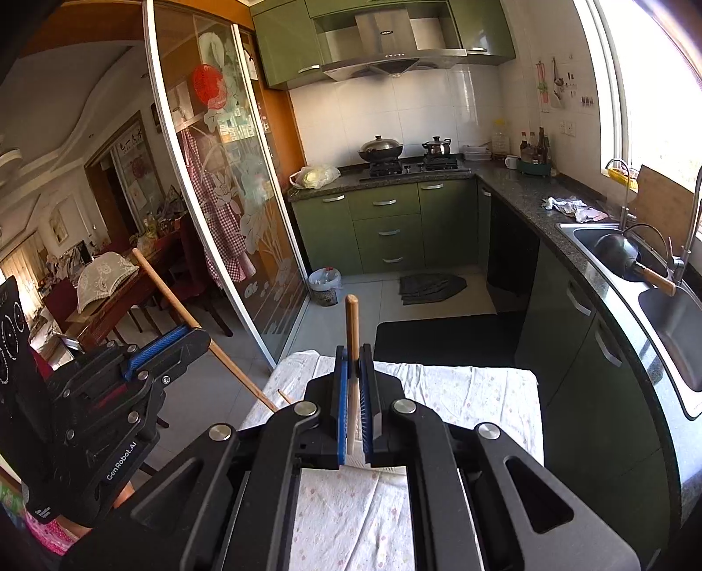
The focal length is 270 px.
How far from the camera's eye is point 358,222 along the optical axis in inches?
72.84

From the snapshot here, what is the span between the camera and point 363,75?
5.477ft

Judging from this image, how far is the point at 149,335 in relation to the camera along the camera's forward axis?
2174mm

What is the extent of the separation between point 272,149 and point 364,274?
1.166m

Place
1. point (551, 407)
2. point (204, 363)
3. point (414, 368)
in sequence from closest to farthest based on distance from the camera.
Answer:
point (414, 368), point (551, 407), point (204, 363)

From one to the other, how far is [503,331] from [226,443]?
5.298ft

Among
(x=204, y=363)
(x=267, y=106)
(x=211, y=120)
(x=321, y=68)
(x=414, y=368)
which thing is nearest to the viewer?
(x=414, y=368)

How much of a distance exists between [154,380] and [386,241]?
74.00 inches

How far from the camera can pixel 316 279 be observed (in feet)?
6.631

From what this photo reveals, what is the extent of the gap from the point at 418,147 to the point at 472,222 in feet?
2.573

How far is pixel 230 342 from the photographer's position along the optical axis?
1879mm

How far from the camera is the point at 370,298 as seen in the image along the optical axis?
199.3 cm

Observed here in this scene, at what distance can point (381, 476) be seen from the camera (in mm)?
372

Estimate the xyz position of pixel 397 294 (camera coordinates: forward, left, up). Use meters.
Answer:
(1.974, -0.344, -0.067)

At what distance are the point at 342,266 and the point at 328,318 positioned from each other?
43.5cm

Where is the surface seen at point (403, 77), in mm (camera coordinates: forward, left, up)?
(1639, -415, 1635)

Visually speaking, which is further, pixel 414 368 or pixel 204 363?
pixel 204 363

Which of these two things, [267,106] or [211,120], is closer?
[211,120]

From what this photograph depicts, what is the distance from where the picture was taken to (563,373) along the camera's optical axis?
64.9 cm

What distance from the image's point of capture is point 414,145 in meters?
1.962

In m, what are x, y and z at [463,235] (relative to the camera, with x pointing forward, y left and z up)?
(1.792, -0.802, 0.358)

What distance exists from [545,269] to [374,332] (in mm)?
1127

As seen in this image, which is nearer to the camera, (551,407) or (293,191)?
(551,407)
